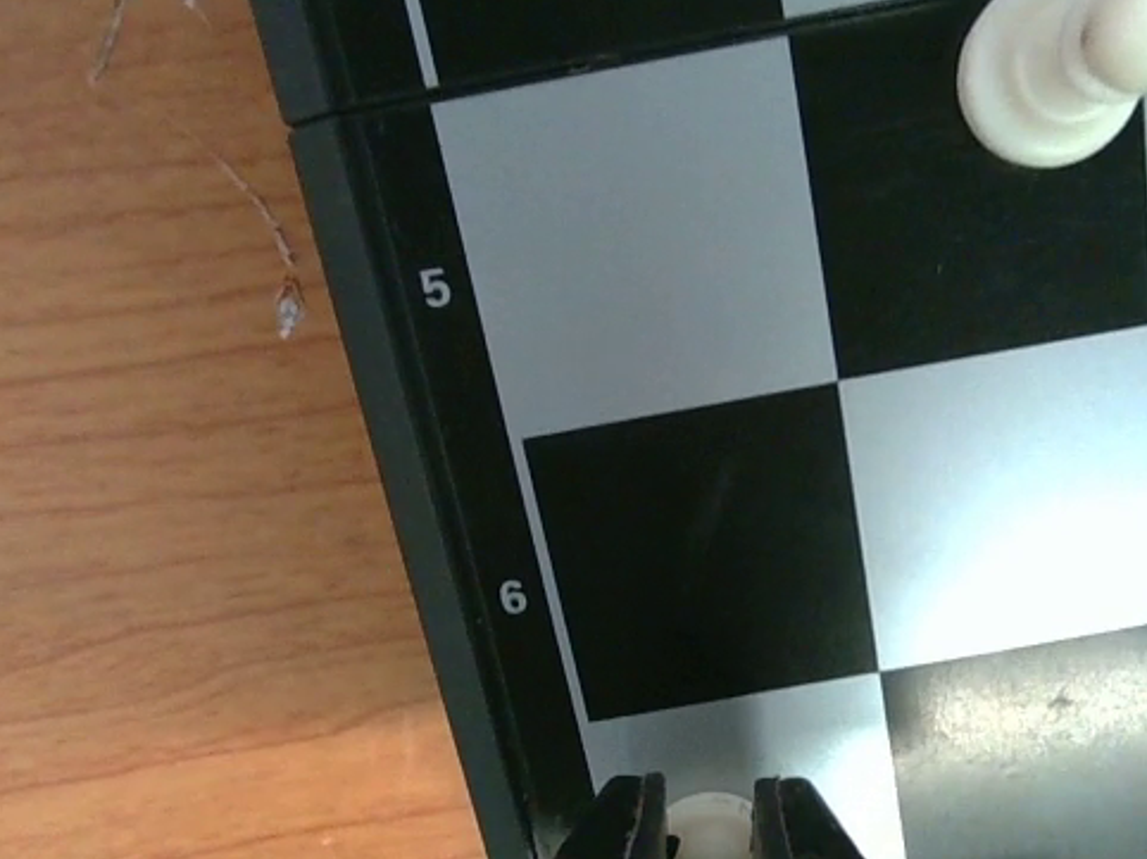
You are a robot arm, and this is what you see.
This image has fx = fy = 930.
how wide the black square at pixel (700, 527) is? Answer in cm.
3.1 centimeters
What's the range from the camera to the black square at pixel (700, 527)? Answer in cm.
9.5 centimeters
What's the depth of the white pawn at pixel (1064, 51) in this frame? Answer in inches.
2.8 inches
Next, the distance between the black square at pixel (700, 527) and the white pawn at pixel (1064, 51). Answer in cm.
5.2 centimeters
